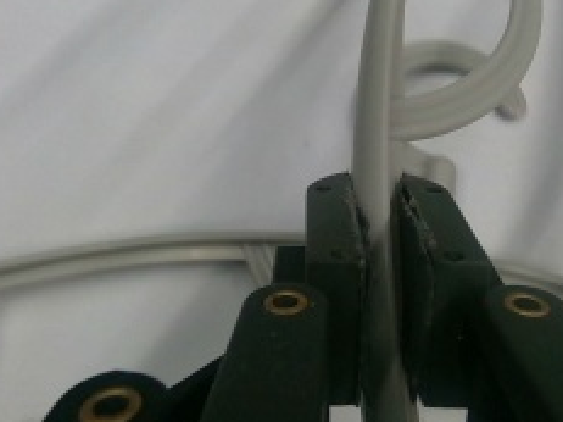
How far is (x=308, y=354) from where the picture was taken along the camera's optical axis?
62mm

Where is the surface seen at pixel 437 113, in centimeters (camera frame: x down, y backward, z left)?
(-2.0, -10.3, -3.1)

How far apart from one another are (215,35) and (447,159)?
117 mm

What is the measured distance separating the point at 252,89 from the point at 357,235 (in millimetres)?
151

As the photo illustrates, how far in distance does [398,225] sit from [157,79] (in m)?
0.168

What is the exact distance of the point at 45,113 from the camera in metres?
0.234

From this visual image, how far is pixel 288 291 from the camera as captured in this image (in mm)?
75

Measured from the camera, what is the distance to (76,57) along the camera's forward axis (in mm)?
244

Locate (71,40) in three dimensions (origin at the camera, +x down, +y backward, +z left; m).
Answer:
(-0.079, -0.248, 0.096)

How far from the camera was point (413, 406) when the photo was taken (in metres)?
0.086

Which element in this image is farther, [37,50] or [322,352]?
[37,50]

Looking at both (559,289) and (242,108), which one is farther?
(242,108)

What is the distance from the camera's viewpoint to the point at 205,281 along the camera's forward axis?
7.64 inches

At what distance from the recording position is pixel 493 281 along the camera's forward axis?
7.6 centimetres

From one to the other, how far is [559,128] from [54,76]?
8.48 inches

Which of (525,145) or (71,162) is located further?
(71,162)

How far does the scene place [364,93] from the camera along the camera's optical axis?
10.3 cm

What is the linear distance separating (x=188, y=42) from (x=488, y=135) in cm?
13.6

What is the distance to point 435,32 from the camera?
221 mm

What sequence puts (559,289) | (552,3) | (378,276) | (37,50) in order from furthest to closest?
1. (37,50)
2. (552,3)
3. (559,289)
4. (378,276)

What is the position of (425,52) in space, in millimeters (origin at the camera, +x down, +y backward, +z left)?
(-66, -212, -60)

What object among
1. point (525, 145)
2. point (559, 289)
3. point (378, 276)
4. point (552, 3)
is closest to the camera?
point (378, 276)

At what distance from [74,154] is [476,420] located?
194 mm
